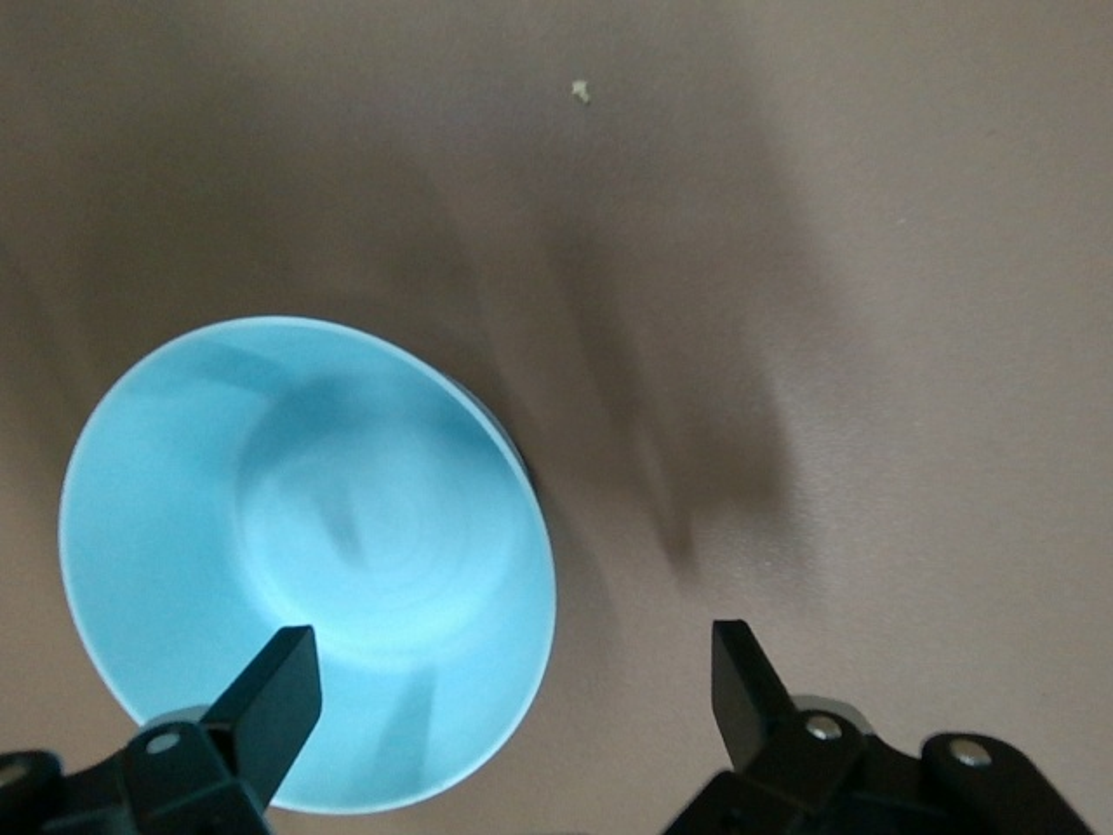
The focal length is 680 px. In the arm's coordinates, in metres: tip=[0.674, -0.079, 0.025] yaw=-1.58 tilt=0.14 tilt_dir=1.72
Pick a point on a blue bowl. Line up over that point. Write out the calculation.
Blue bowl: at (310, 564)
Where the gripper would land: (516, 665)
Error right in the image ~ -0.064 m
Error up in the image ~ 0.015 m
Image right, in the arm's axes = (cos(yaw), sin(yaw)) = (cos(-1.58), sin(-1.58)) = (-0.009, -1.000)
Image up, in the arm's axes = (-sin(yaw), cos(yaw)) = (1.000, -0.009)
Move = error right * image right + error up * image up = -0.064 * (-0.009, -1.000) + 0.015 * (1.000, -0.009) = (0.016, 0.064) m
Target = tip + move = (0.674, -0.079) + (0.016, 0.064) = (0.690, -0.015) m
Length of the move = sqrt(0.016**2 + 0.064**2) = 0.066 m
Lined up already (within 0.02 m)? 0.066 >= 0.02, so no
